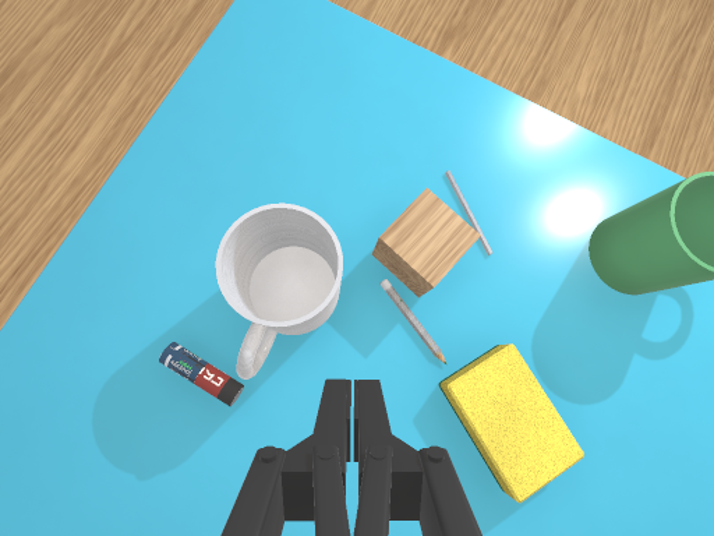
sensor-to-pencil at (413, 320) distance: 35.0 cm
the mug at (278, 275) observed depth: 35.4 cm
the sponge at (511, 422) depth value: 31.7 cm
the block at (424, 243) camera distance: 31.5 cm
range to the battery at (201, 373): 32.1 cm
